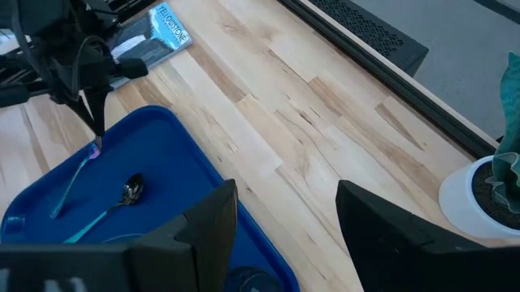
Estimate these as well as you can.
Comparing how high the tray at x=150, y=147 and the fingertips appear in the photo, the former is higher.
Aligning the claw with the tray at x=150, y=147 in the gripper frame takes 22.4 cm to the left and 11.4 cm down.
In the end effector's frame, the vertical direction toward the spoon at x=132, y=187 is down.
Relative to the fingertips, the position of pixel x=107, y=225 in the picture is lower.
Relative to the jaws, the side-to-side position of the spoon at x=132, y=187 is 23.5 cm to the left.
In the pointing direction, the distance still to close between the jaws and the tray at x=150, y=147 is 36.6 cm.
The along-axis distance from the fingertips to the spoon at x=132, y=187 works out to 29.9 cm.
